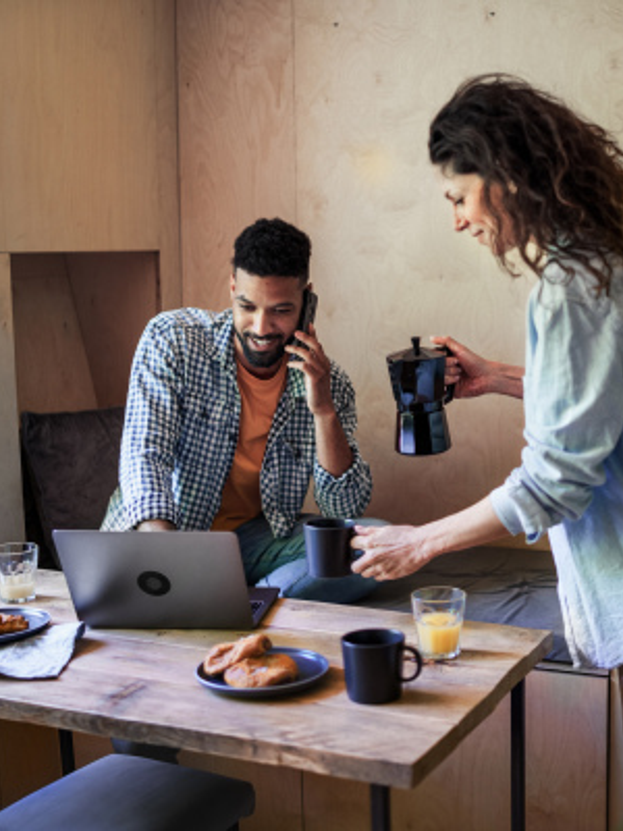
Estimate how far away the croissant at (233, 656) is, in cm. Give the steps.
Edge pixels: (202, 668), (268, 637)
Actual size ≈ 10.1 cm
Size in pixels = √((268 - 202)² + (668 - 637)²) = 73 px
Focal length ≈ 1240 px
Distance = focal length · actual size / size in pixels = 1240 · 10.1 / 73 = 171.6 cm
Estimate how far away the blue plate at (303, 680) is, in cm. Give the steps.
Edge pixels: (204, 687), (327, 660)
Actual size ≈ 17.1 cm
Size in pixels = √((327 - 204)² + (687 - 660)²) = 126 px
Distance = focal length · actual size / size in pixels = 1240 · 17.1 / 126 = 168.3 cm
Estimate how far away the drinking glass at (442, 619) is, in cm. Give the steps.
Edge pixels: (438, 585), (438, 661)
Actual size ≈ 10.8 cm
Size in pixels = 661 - 585 = 76 px
Distance = focal length · actual size / size in pixels = 1240 · 10.8 / 76 = 176.2 cm
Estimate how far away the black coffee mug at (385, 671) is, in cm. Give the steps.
Edge pixels: (343, 666), (423, 666)
Actual size ≈ 10.2 cm
Size in pixels = 423 - 343 = 80 px
Distance = focal length · actual size / size in pixels = 1240 · 10.2 / 80 = 158.1 cm
